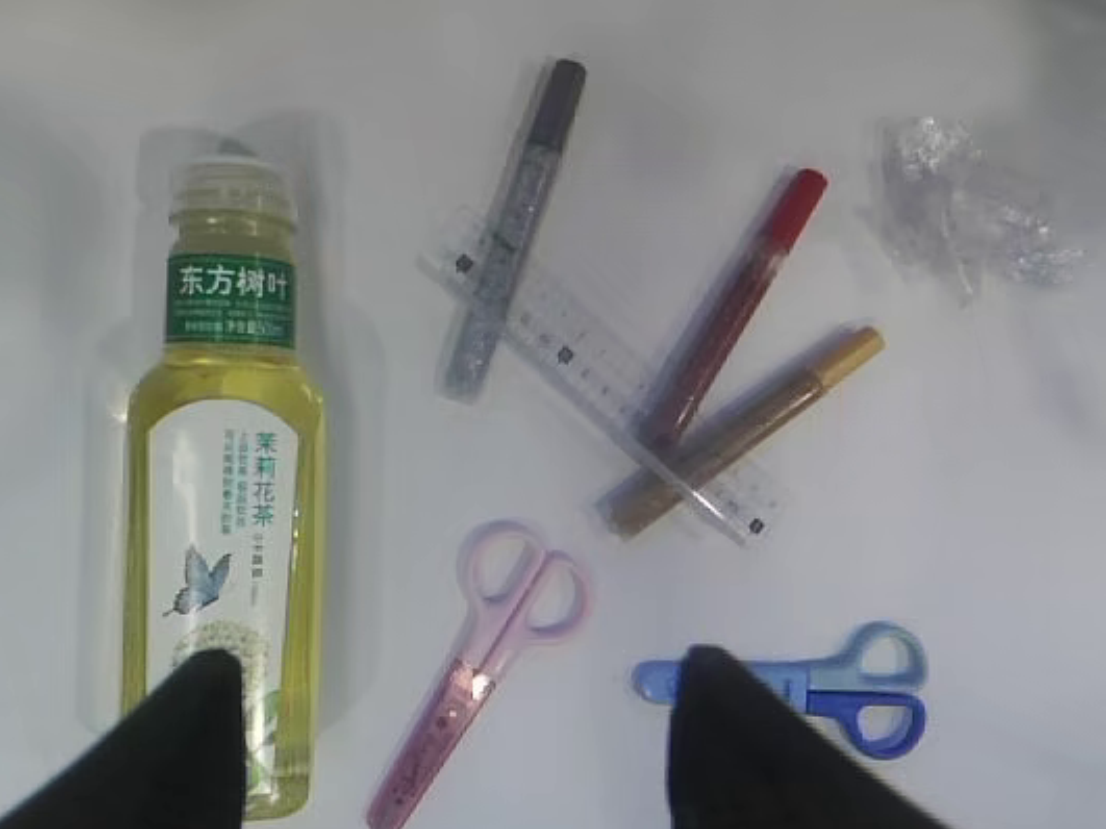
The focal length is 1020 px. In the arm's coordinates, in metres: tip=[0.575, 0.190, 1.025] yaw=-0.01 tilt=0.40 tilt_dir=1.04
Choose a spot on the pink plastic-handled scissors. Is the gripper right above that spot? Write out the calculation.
Pink plastic-handled scissors: at (503, 627)
Going straight down, the gripper lands at: (315, 545)
Error right in the picture: about 0.074 m
Error up in the picture: about -0.038 m
Picture right, in the arm's axes = (cos(yaw), sin(yaw)) = (cos(-0.01), sin(-0.01)) = (1.000, -0.010)
Picture up, in the arm's axes = (-sin(yaw), cos(yaw)) = (0.010, 1.000)
Move = error right * picture right + error up * picture up = 0.074 * (1.000, -0.010) + (-0.038) * (0.010, 1.000) = (0.074, -0.039) m
New position = tip + move = (0.575, 0.190) + (0.074, -0.039) = (0.649, 0.151) m
Distance to move = sqrt(0.074^2 + (-0.039)^2) = 0.084 m
Lined up (within 0.02 m)? 0.084 >= 0.02, so no
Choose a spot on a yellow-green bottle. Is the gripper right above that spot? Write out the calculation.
Yellow-green bottle: at (223, 555)
Going straight down, the gripper lands at: (315, 545)
Error right in the picture: about -0.028 m
Error up in the picture: about -0.001 m
Picture right, in the arm's axes = (cos(yaw), sin(yaw)) = (cos(-0.01), sin(-0.01)) = (1.000, -0.010)
Picture up, in the arm's axes = (-sin(yaw), cos(yaw)) = (0.010, 1.000)
Move = error right * picture right + error up * picture up = -0.028 * (1.000, -0.010) + (-0.001) * (0.010, 1.000) = (-0.028, -0.001) m
New position = tip + move = (0.575, 0.190) + (-0.028, -0.001) = (0.547, 0.189) m
Distance to move = sqrt((-0.028)^2 + (-0.001)^2) = 0.028 m
Lined up (within 0.02 m)? 0.028 >= 0.02, so no
